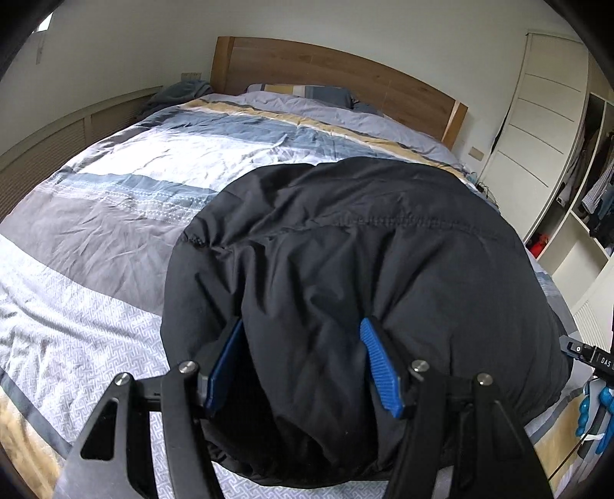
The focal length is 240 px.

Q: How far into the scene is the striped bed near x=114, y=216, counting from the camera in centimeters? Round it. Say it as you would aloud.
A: Twenty-seven centimetres
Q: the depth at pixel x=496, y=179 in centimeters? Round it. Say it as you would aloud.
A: One hundred thirty-nine centimetres
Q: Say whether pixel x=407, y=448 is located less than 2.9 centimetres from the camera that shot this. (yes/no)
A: No
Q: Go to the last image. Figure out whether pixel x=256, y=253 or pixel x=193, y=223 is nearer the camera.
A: Pixel x=256, y=253
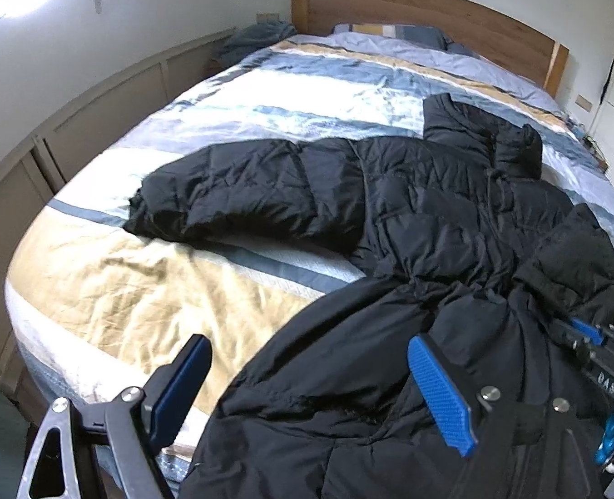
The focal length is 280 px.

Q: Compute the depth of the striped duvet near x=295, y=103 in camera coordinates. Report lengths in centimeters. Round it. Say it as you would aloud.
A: Sixty-one centimetres
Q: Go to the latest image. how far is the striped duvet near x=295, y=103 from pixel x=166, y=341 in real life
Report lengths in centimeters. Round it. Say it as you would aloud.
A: Fifty-nine centimetres
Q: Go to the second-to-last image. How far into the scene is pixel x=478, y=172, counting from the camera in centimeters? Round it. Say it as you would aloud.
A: One hundred fifty-five centimetres
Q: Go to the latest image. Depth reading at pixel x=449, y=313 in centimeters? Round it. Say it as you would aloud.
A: Twenty-two centimetres
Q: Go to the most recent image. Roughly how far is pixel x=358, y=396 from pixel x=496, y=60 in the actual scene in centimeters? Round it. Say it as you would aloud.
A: One hundred ninety-two centimetres
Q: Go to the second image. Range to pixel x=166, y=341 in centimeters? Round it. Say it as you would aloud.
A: Twenty-six centimetres
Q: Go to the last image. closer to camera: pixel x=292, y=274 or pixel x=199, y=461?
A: Pixel x=199, y=461
